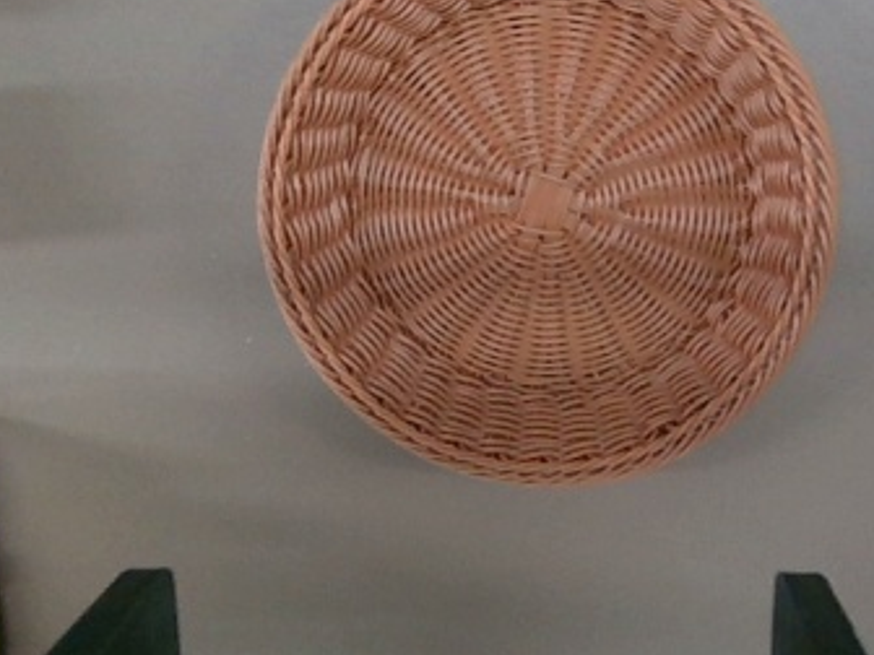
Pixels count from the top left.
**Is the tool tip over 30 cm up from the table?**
yes

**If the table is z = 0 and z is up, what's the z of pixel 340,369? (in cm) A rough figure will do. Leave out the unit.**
5

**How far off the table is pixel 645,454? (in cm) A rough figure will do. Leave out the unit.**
5

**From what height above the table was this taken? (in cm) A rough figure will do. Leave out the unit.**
56

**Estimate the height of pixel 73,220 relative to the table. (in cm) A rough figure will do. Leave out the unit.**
0

